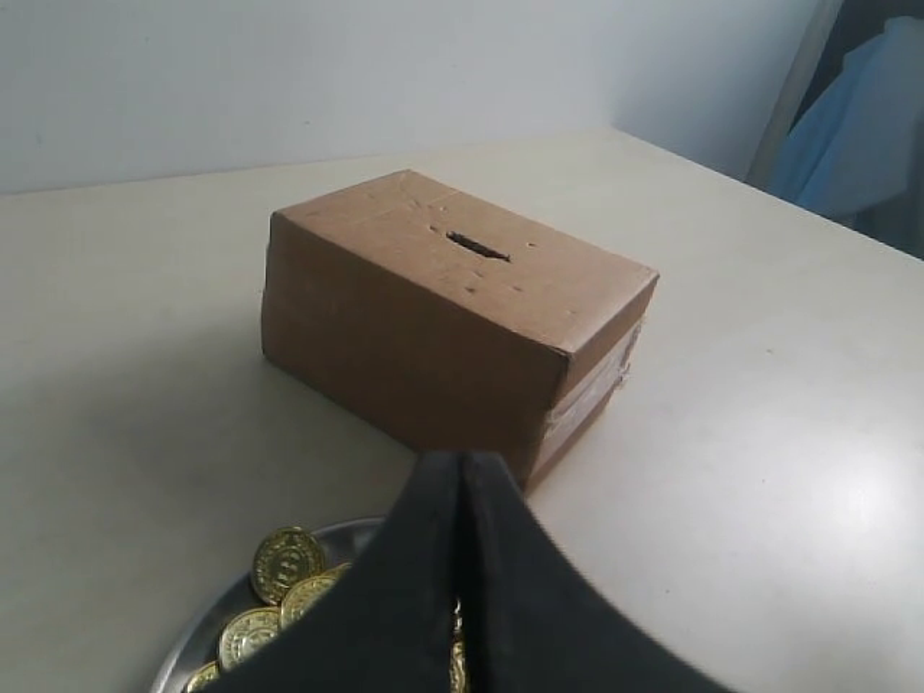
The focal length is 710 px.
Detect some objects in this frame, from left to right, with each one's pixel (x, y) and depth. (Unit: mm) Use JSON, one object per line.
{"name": "gold coin", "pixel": [251, 630], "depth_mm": 290}
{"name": "gold coin", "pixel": [288, 556], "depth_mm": 316}
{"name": "round metal plate", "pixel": [344, 542], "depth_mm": 335}
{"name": "brown cardboard box", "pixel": [441, 316], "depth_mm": 363}

